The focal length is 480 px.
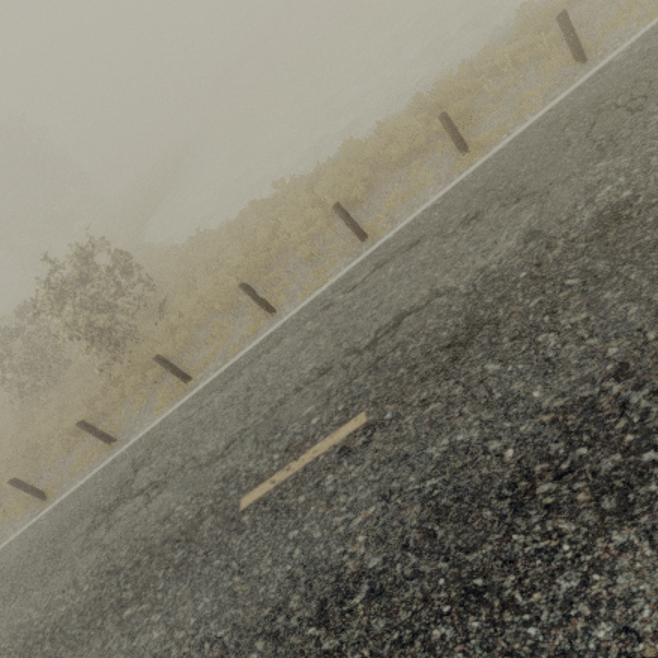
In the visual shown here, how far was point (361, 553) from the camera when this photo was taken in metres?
5.29

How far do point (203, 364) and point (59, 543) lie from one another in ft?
14.6

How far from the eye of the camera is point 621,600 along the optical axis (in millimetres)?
3788

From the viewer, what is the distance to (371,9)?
27.8m

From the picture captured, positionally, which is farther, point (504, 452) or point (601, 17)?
point (601, 17)

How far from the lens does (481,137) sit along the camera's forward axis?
901 cm

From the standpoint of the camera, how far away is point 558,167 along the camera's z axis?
6972 millimetres

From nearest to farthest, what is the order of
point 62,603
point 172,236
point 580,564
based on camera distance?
point 580,564 → point 62,603 → point 172,236

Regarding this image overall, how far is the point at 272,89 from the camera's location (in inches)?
1283

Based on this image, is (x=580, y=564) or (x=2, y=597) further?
(x=2, y=597)

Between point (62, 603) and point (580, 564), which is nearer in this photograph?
point (580, 564)

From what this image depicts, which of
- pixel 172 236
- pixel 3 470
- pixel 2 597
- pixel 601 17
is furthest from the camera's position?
pixel 172 236

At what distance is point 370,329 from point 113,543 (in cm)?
575

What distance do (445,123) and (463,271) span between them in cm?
356

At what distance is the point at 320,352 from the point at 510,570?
14.2ft

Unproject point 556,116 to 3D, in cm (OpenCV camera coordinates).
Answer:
(376, -356, 786)

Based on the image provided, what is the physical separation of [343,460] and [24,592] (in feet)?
24.9

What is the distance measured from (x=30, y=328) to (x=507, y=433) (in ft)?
59.3

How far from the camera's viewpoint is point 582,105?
7.56 meters

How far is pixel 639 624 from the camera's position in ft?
12.0

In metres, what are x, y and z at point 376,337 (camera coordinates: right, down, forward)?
(0.69, 0.09, 7.26)

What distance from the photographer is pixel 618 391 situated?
15.1ft
